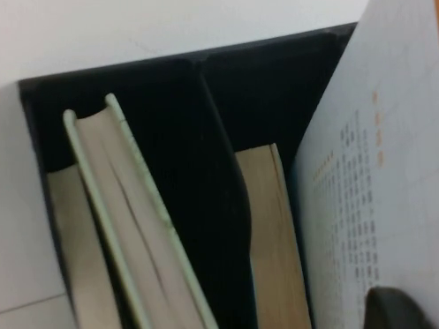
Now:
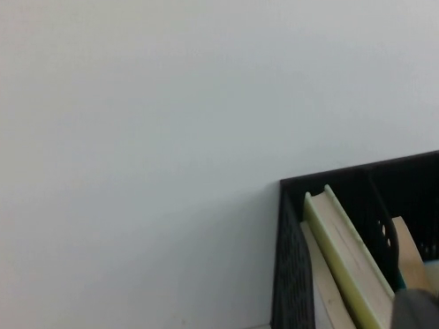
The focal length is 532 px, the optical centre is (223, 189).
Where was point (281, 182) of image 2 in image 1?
[20, 85]
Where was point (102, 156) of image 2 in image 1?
out of view
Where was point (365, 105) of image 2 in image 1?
out of view
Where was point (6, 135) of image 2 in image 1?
out of view
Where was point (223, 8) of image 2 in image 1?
out of view
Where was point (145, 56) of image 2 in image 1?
out of view
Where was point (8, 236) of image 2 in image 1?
out of view
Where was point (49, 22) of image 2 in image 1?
out of view
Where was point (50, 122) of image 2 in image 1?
out of view
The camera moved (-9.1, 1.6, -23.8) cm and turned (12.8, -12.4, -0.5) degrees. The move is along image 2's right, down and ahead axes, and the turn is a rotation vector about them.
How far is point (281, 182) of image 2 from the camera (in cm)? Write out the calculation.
In image 1: (20, 85)
Lens distortion: small
Corrected for the turn = (20, 85) rotated by (-12.8, 12.4, 0.5) degrees = (147, 207)
Disparity in x = 147 - 281 = -134 px
Pixels from centre = 147 - 223 = -76 px
Depth = (focal length * move right - pixels from centre * move ahead) / disparity = (532 * (-9.1) - (-76) * (-23.8)) / (-134) = (-4841.2 - 1808.8) / (-134) = -6650 / (-134) = 49.6 cm
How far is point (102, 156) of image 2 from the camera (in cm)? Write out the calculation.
In image 1: out of view, so can't triangulate
Estimated depth ≈ 42.9 cm
